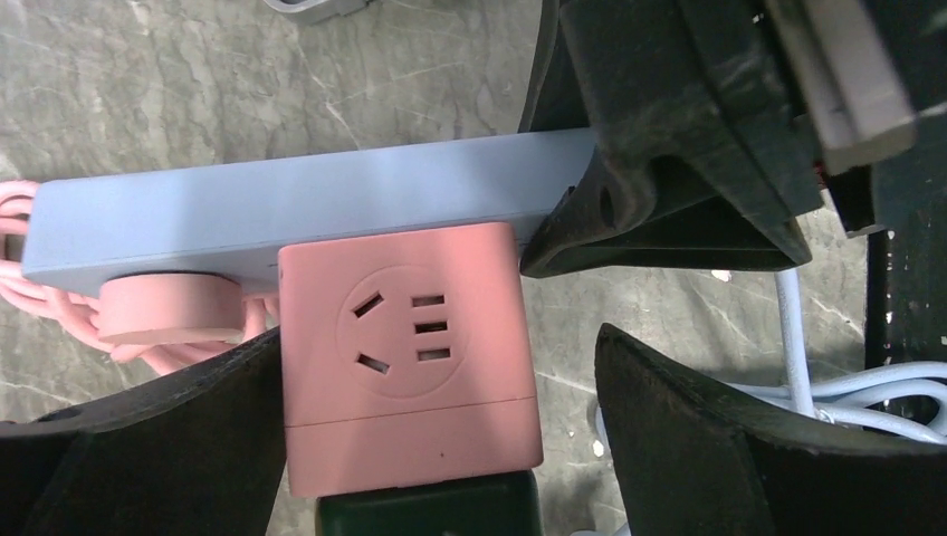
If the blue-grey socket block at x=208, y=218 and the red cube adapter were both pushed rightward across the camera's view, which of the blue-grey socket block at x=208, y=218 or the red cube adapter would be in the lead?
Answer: The red cube adapter.
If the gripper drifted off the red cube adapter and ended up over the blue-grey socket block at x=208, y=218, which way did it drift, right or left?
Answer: Left.
